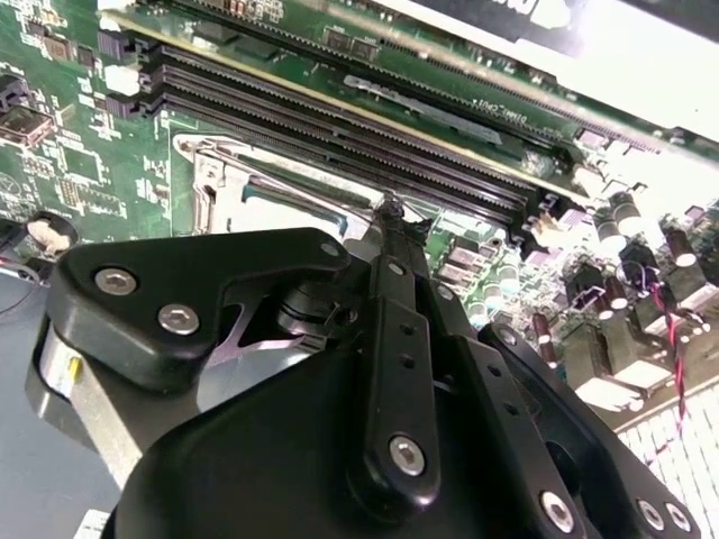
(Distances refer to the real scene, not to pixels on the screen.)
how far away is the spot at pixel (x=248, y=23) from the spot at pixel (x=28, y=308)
7.8 inches
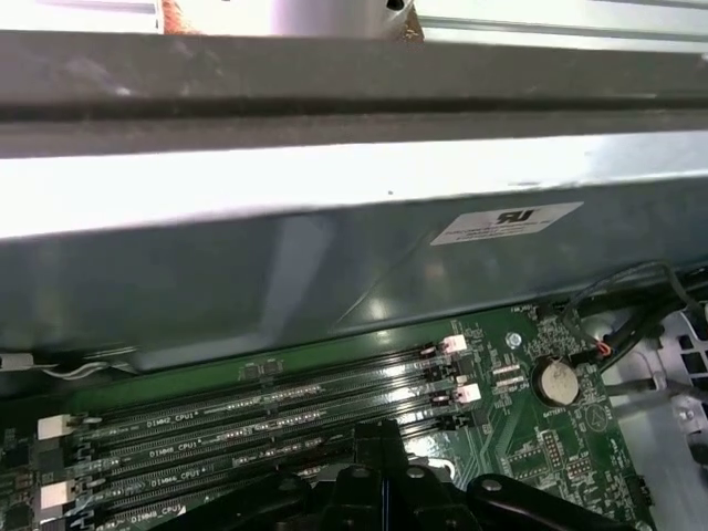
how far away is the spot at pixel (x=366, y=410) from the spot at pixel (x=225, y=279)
4.3 inches
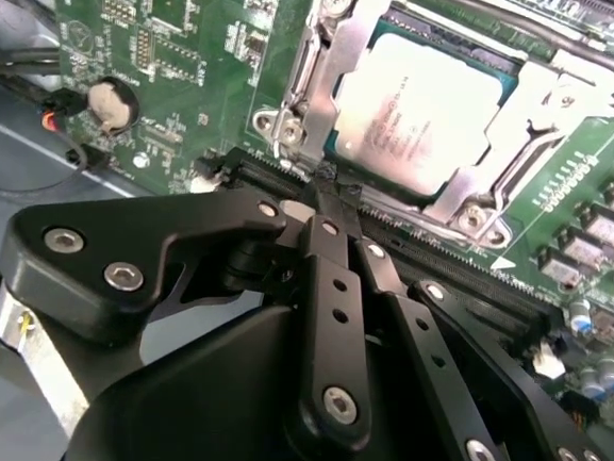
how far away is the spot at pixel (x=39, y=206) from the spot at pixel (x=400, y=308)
3.0 inches
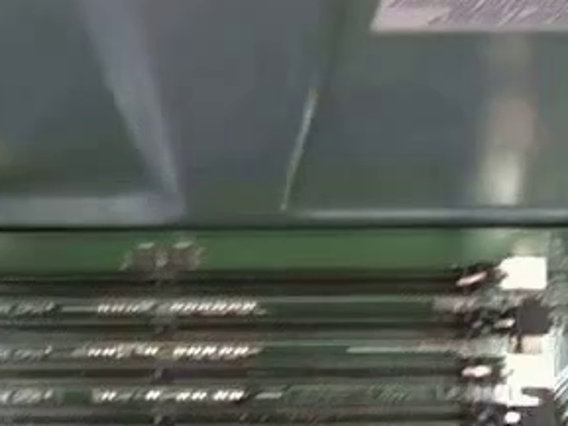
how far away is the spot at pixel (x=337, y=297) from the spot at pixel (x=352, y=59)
3.6 inches
